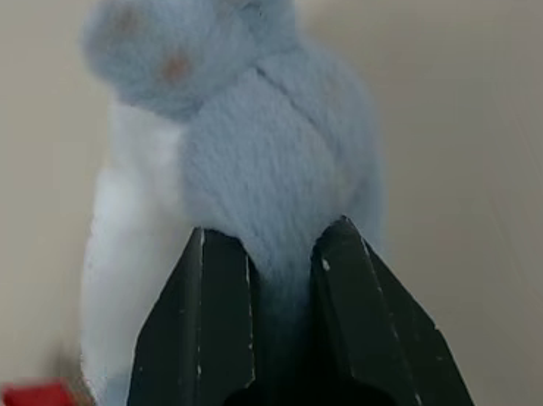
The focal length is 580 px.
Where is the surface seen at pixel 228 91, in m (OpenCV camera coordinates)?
(-0.007, -0.017, 0.086)

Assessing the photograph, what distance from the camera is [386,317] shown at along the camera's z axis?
0.231 ft

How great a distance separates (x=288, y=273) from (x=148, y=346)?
0.021 metres

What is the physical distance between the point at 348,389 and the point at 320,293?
1.1cm

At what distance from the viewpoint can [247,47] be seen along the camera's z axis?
8.7 centimetres

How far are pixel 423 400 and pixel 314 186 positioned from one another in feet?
0.098

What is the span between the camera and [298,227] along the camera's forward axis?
78 millimetres

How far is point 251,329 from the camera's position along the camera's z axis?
6.6 cm

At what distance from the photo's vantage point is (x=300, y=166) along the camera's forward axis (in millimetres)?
81

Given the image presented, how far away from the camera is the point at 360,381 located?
0.212ft

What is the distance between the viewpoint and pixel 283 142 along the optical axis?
82 mm

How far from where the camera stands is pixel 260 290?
2.96 inches

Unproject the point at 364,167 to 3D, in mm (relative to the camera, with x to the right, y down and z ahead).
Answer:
(14, -5, 91)

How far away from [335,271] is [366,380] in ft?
0.044

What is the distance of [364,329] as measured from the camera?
0.069 metres

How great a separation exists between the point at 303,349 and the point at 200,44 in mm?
44

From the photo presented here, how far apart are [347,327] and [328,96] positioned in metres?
0.037

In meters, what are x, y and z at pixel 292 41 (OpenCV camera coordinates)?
(0.003, -0.026, 0.091)
